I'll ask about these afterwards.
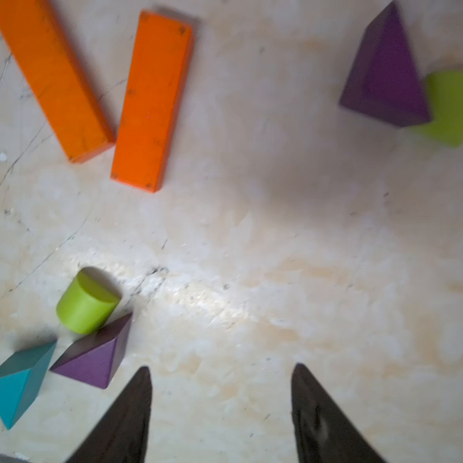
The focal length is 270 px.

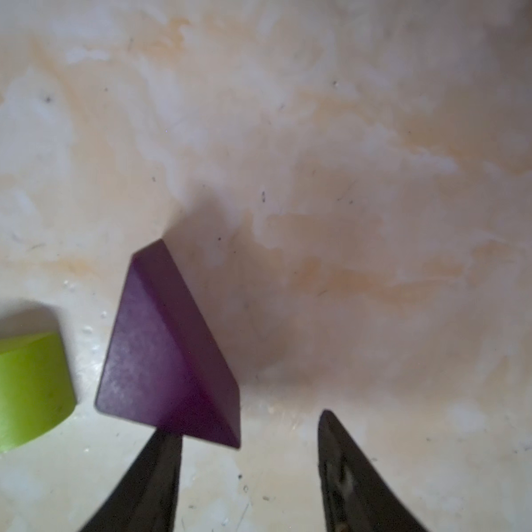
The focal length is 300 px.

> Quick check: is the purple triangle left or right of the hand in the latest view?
left
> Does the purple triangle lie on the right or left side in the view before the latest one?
right
